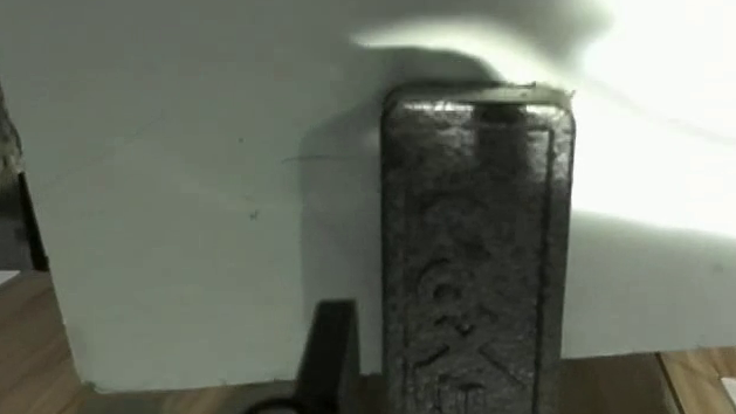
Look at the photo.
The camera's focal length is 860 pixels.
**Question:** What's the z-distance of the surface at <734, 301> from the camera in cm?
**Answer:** about 24.2 centimeters

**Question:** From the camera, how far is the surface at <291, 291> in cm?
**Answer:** about 26.6 centimeters

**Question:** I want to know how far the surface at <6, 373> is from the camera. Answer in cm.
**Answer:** about 101.2 centimeters

